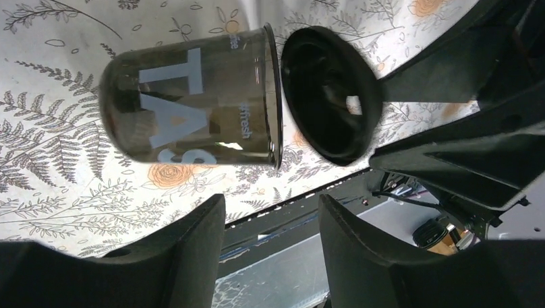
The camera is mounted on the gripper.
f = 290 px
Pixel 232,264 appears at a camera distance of 42.2 centimetres.
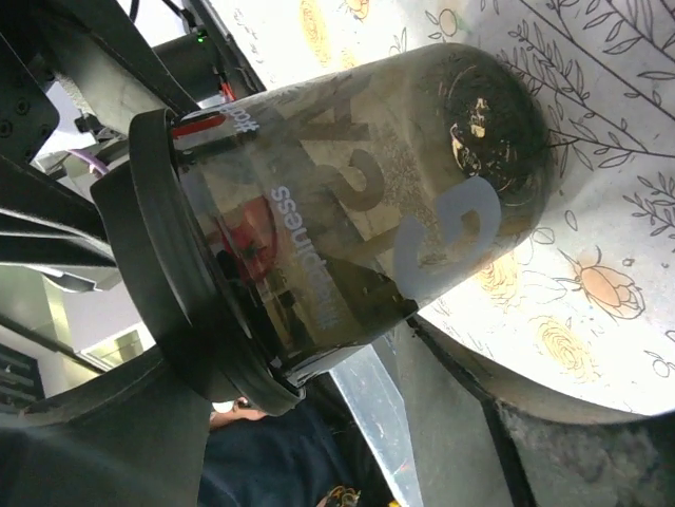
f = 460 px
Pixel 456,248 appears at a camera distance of 10.9 centimetres.
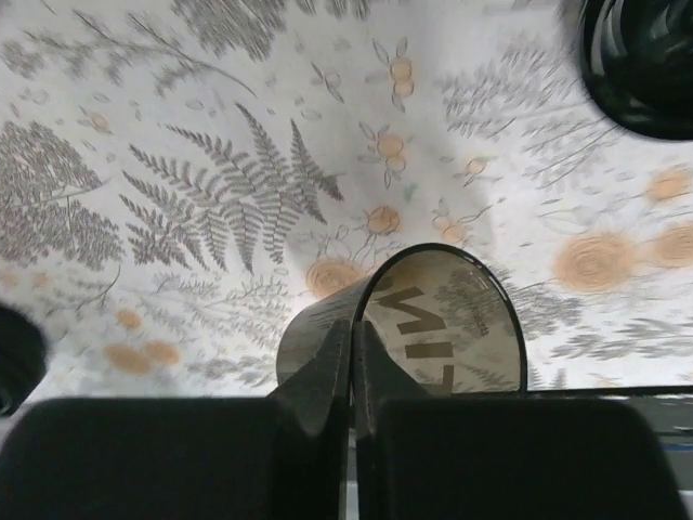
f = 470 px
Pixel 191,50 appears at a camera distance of 22.0 centimetres.
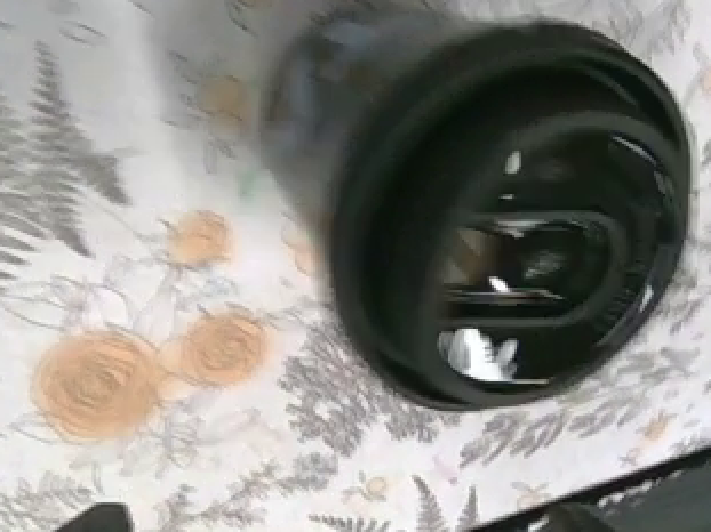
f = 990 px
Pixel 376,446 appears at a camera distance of 36.1 centimetres.
